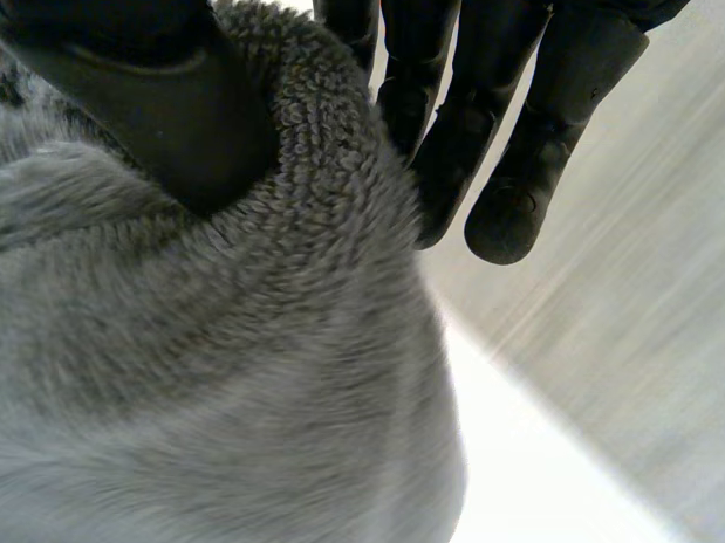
Operator: Camera-wise, the surface at x=540, y=428 or the surface at x=717, y=217, which is closer?
Robot: The surface at x=717, y=217.
Operator: Does the surface at x=683, y=245 appear closer to the camera than the surface at x=462, y=386 in this picture? (Y/N)
Robot: Y.
Operator: Depth of the surface at x=723, y=424 from the viewer, in centimetres?
Robot: 47.6 cm.
Operator: Measure the straight-line distance from the surface at x=723, y=424 to the surface at x=683, y=245. Use centimetres.
Robot: 18.9 cm.
Operator: Tell me the distance from the viewpoint to the surface at x=705, y=159. Use centimetres.
Robot: 50.0 cm.
Operator: Looking at this photo, what's the depth of the surface at x=702, y=284, in centimetres?
Robot: 49.4 cm.
